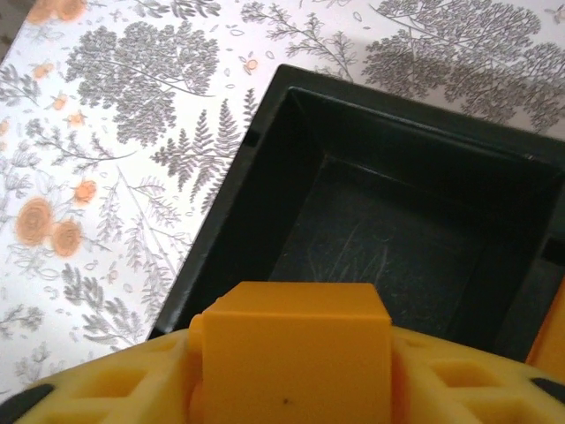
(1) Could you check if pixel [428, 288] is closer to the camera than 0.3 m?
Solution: Yes.
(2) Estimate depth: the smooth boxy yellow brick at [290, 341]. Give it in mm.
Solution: 69
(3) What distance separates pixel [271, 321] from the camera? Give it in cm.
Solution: 6.9
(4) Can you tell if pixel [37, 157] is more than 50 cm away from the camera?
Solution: No.
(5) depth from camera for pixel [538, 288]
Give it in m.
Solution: 0.102
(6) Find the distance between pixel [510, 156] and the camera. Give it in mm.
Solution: 112
